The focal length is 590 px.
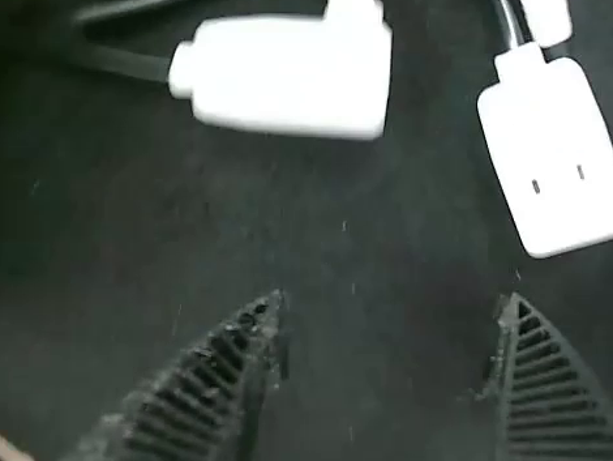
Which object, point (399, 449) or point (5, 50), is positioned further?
point (399, 449)

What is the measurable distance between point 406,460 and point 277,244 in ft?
0.31

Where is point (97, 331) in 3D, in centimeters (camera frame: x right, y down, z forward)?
(-6.9, 3.3, 19.8)

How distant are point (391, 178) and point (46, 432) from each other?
14.7 centimetres

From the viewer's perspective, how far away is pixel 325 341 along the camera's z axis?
199 mm

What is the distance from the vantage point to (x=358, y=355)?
201 millimetres

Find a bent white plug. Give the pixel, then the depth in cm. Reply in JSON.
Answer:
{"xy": [283, 73], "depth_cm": 15.6}

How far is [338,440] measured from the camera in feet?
0.69

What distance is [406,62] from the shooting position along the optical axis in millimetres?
172

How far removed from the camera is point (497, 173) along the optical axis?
7.15 inches

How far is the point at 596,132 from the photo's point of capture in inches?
6.12

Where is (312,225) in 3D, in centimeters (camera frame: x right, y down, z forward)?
(0.2, -0.2, 18.7)

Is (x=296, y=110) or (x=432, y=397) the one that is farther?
(x=432, y=397)

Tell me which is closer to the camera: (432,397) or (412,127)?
(412,127)

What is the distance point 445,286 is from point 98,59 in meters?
0.13

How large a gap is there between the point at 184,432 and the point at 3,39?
13.4cm

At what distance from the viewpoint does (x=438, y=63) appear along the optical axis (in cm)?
17.2

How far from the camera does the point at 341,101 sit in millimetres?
156
